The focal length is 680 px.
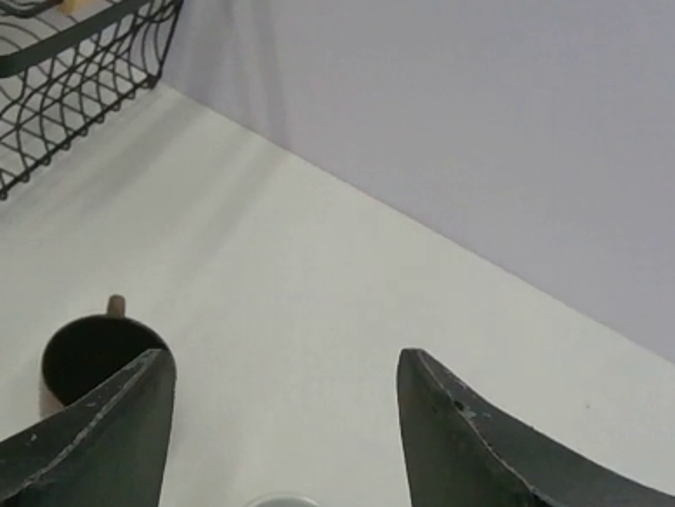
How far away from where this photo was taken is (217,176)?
0.618 metres

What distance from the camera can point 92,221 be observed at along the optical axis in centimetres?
51.9

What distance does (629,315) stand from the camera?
2.194 feet

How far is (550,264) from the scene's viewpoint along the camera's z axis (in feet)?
2.185

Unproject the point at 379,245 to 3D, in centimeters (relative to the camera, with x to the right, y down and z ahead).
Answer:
(3.8, -0.7, 63.6)

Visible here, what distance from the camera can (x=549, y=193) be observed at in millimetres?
628

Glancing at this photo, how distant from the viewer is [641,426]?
0.602m

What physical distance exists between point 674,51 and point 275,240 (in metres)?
0.347

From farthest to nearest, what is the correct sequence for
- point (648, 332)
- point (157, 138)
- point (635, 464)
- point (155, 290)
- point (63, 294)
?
point (648, 332) → point (157, 138) → point (635, 464) → point (155, 290) → point (63, 294)

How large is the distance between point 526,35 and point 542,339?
26.8 centimetres

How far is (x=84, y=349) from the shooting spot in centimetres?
35.8

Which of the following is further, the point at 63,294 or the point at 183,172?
the point at 183,172

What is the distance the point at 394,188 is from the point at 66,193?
0.307 meters

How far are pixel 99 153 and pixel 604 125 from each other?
428mm

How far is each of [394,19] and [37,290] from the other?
36.4cm

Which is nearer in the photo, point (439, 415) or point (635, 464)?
point (439, 415)

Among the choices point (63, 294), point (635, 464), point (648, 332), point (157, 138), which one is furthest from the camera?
point (648, 332)

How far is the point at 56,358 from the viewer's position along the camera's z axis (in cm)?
33.8

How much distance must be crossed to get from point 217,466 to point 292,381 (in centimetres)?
9.2

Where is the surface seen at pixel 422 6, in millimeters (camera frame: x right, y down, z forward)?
(70, -205, 573)

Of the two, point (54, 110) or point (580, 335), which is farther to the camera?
point (580, 335)

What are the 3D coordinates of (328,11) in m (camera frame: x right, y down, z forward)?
(-0.008, -0.211, 0.600)

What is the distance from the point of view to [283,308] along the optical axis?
53.3cm
